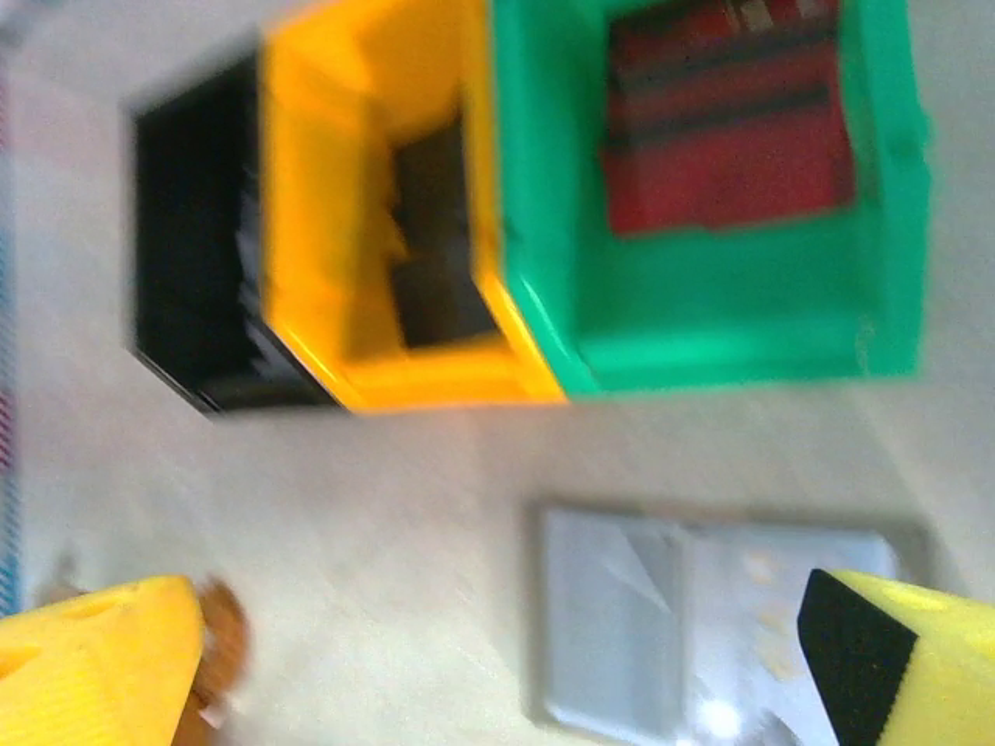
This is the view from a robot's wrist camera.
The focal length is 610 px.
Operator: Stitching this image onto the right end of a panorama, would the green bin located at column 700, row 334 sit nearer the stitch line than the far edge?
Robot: no
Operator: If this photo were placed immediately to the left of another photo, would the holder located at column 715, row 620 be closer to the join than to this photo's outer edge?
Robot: yes
